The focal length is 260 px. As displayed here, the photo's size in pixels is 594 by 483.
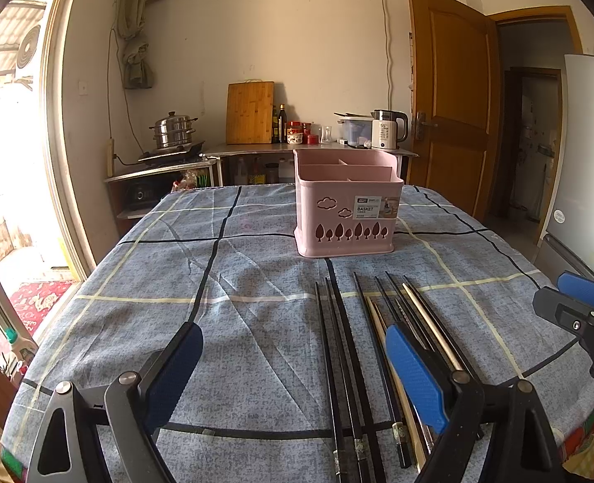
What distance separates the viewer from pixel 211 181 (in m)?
1.299

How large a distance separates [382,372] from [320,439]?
0.081 meters

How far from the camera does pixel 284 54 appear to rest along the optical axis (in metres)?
1.389

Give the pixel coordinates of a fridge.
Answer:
[588,163]

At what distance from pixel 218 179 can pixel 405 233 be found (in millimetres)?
1131

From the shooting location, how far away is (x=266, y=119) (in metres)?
1.522

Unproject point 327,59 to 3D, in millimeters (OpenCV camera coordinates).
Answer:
(206, -1254, 1413)

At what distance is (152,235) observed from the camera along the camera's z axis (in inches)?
16.59

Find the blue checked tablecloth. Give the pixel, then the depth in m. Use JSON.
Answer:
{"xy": [166, 296], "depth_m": 0.278}

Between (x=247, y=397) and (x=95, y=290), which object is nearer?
(x=247, y=397)

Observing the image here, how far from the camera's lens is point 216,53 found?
1.339 m

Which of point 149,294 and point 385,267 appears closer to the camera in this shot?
point 149,294

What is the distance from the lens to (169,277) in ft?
1.018

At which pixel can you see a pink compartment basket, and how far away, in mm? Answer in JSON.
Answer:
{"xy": [348, 205], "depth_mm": 333}

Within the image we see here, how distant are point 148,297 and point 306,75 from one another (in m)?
1.709

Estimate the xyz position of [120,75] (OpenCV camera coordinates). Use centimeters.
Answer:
(-114.8, -111.1, 109.8)

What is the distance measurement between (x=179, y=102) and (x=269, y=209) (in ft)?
5.034

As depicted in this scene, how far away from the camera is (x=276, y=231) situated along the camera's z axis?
43.0 cm

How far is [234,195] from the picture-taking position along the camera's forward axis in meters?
0.607

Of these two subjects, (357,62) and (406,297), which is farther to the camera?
(357,62)
